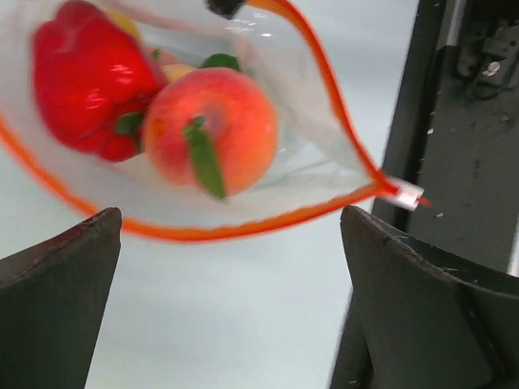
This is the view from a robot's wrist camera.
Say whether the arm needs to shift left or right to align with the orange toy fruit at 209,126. Easy: left.
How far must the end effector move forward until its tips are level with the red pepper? 0.089 meters more.
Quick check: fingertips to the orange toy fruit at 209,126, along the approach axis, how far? I'd say 0.057 meters.
